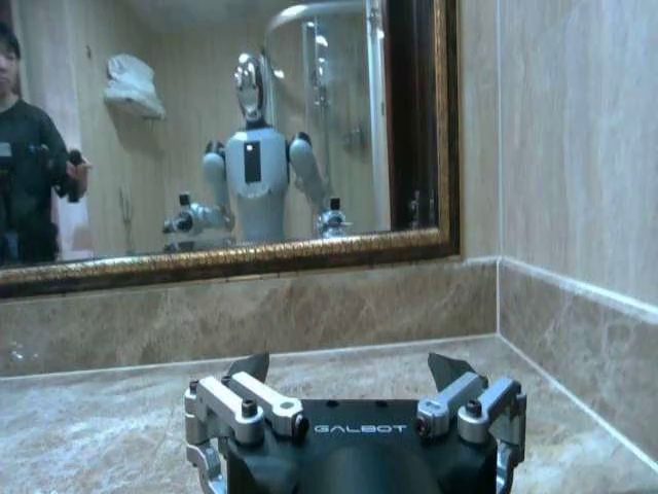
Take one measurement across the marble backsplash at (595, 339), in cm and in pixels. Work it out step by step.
True size: about 13.6 cm
Edges: (561, 382), (625, 304)
Size in pixels = sqrt((625 - 561)^2 + (382 - 304)^2) = 101 px
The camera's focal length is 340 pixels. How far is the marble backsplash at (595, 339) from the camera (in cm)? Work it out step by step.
Depth = focal length * true size / size in pixels = 340 * 13.6 / 101 = 45.8 cm
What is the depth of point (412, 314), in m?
0.687
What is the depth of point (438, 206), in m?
0.657
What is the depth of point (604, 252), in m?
0.440
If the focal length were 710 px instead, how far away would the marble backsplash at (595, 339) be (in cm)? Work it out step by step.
Depth = focal length * true size / size in pixels = 710 * 13.6 / 101 = 95.6 cm
